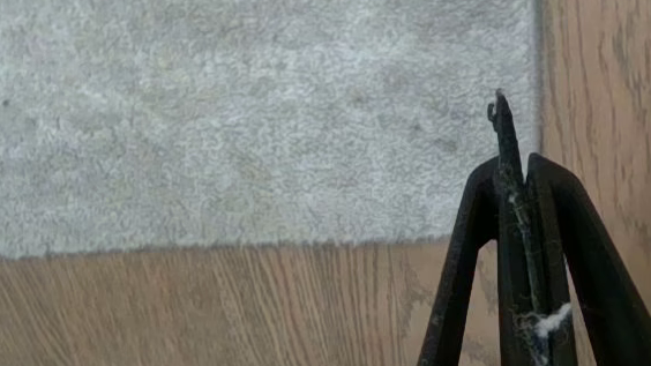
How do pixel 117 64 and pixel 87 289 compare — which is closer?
pixel 117 64

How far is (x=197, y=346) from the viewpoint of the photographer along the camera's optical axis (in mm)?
571

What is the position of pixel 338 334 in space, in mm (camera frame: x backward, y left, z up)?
(-543, -11, -111)

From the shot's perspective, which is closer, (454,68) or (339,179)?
(454,68)

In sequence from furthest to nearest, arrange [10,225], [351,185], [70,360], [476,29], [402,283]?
[70,360], [10,225], [402,283], [351,185], [476,29]

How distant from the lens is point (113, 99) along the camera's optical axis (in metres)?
0.496

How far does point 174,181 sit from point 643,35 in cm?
31.0

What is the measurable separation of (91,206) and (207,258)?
0.082m

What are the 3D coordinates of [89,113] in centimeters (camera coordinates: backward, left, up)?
(-50.4, 14.6, 4.3)

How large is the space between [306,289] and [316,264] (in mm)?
22

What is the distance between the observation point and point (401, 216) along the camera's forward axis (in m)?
0.471

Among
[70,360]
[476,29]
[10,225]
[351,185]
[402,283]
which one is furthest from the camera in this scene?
[70,360]

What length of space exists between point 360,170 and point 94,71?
0.573ft

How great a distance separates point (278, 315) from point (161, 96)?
0.173 m

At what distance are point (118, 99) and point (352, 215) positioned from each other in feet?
0.533

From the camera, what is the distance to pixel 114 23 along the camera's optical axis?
0.477m

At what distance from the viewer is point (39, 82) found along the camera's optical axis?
1.653 feet

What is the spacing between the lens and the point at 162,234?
525 millimetres

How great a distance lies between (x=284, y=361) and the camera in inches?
22.08

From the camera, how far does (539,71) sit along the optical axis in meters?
0.439

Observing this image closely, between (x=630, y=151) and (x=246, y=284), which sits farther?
(x=246, y=284)

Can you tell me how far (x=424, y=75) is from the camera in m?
0.442

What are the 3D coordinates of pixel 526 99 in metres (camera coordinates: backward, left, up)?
(-0.441, -0.122, 0.050)
